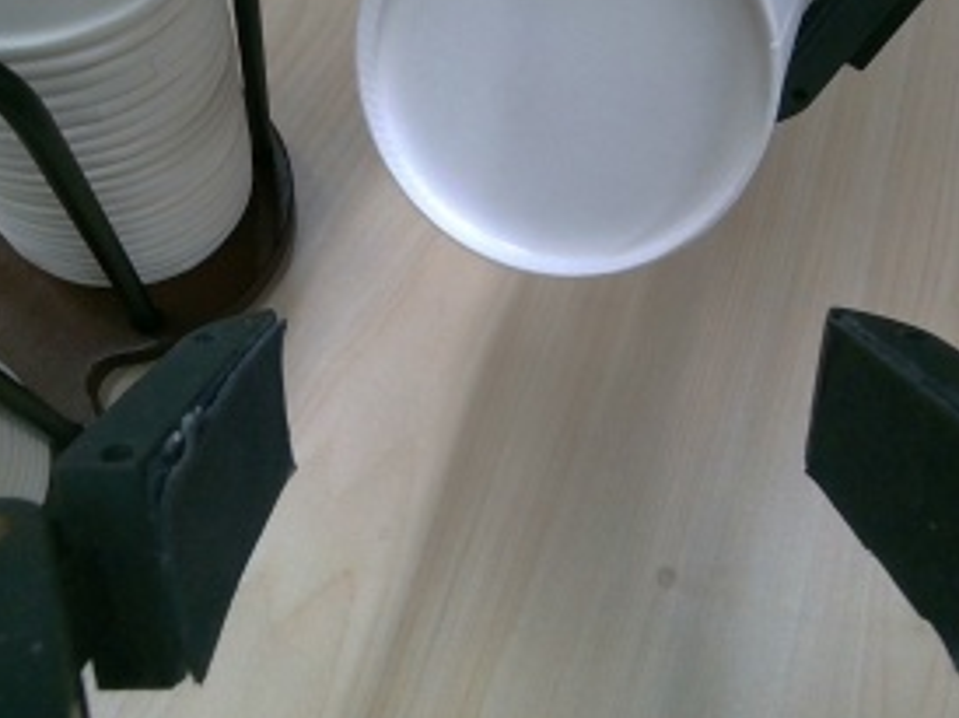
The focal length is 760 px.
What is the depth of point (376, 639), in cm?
20.5
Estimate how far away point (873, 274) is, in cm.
28.1
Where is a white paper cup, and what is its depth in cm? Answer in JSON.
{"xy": [575, 22], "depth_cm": 9.6}
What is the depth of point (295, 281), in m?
0.24
